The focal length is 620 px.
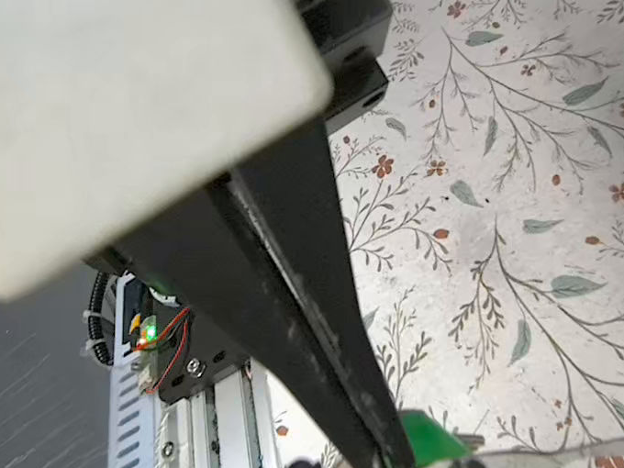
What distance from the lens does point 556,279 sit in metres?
0.365

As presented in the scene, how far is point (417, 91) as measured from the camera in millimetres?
501

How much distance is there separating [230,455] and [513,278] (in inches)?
8.22

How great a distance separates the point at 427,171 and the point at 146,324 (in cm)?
24.3

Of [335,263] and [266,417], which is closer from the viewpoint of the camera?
[335,263]

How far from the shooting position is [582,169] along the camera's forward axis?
0.389 m

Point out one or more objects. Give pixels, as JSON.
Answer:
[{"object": "keys", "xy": [433, 440]}]

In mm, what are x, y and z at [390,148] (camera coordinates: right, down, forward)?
(64, -66, 486)

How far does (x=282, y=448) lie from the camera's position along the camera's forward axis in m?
0.411

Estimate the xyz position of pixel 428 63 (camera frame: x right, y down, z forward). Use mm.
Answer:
(100, -138, 510)

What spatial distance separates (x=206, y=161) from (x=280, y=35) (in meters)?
0.011

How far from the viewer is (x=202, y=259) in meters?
0.118

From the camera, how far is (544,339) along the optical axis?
0.353 meters

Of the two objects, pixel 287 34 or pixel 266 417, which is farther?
pixel 266 417

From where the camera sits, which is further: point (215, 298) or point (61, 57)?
point (215, 298)

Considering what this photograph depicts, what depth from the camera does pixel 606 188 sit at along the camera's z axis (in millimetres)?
374

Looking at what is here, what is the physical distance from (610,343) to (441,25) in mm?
303

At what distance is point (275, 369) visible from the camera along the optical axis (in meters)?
0.126
